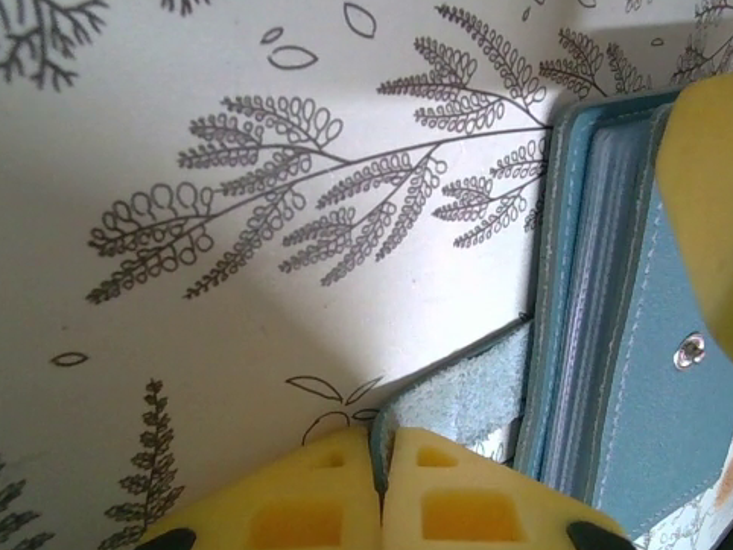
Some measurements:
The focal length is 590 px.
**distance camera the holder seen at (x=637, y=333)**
11.0 centimetres.

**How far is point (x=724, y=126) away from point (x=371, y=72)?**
4.5 centimetres.

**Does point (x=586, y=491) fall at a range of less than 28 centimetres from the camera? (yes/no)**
Yes.

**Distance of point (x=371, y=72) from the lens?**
7.2 centimetres.

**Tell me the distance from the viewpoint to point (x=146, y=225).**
6.1 centimetres.

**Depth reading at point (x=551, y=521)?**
6.6 centimetres.

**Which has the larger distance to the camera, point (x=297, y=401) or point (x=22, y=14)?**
Point (x=297, y=401).

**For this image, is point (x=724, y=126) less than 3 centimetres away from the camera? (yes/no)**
No.

